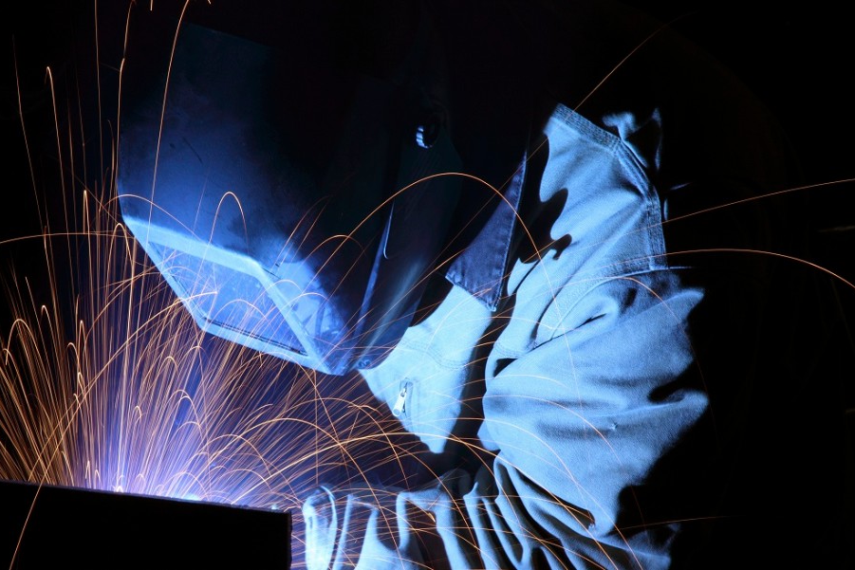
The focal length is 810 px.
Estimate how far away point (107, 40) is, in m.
0.638
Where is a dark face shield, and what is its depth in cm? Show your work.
Position in the image: (286, 196)
Edge pixels: (128, 68), (415, 305)
Span in pixels = √((415 - 128)² + (305 - 68)²) = 372 px
Actual span ≈ 29.0 cm
Distance from the camera = focal length · actual span / span in pixels = 810 · 29.0 / 372 = 63.1 cm
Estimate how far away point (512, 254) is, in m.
0.740
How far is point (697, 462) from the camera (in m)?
0.601
